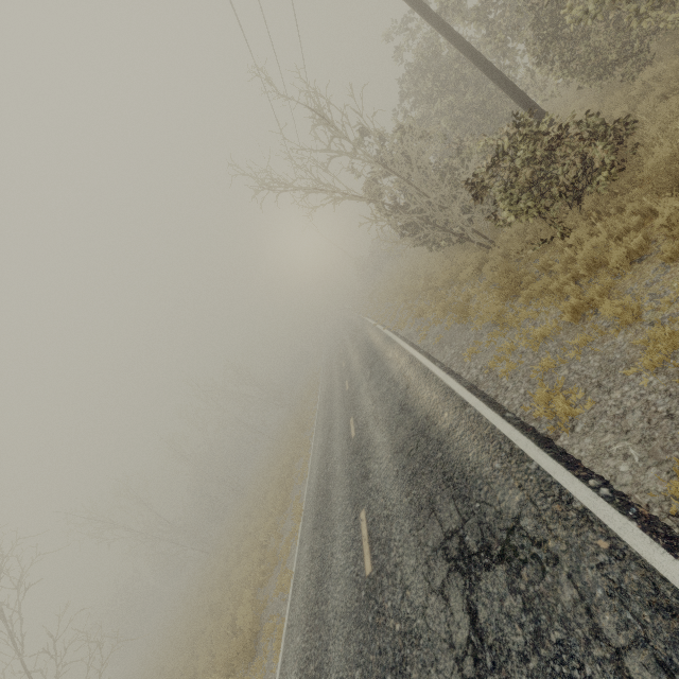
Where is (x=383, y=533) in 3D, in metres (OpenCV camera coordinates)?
(0.86, 3.76, 6.59)

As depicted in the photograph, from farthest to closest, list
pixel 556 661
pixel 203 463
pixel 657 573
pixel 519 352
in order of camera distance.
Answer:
1. pixel 203 463
2. pixel 519 352
3. pixel 556 661
4. pixel 657 573

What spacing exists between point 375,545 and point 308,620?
2624 mm

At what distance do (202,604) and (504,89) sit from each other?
26820 millimetres

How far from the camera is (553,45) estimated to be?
836 cm

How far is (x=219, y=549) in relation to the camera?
26.2 meters

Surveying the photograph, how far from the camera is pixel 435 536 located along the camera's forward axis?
5.25 meters

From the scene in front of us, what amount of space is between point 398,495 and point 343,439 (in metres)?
6.19

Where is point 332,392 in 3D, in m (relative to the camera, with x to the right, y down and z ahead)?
(-0.44, 3.36, 21.70)

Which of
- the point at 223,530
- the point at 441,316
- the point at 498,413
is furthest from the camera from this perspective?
the point at 223,530

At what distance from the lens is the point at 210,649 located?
13156mm

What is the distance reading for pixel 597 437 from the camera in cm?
407

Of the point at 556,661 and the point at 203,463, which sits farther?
the point at 203,463

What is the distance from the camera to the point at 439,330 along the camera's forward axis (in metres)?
11.3

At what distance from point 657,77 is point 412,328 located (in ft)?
31.6

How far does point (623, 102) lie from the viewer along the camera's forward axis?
26.7ft

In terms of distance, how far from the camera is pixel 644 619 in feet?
8.75

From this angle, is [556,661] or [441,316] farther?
[441,316]

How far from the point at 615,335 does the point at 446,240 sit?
10167 millimetres

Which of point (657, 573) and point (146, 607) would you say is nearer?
point (657, 573)

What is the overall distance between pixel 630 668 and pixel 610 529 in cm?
104

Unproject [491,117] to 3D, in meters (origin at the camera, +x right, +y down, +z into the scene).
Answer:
(6.49, -9.48, 14.48)
